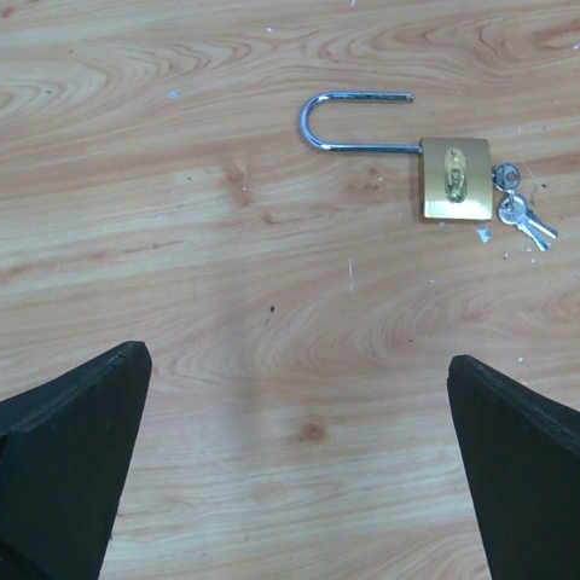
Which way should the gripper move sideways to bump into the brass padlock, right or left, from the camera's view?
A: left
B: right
B
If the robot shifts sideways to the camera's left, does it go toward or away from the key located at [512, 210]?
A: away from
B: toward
A
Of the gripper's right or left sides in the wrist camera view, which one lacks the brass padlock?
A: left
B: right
A
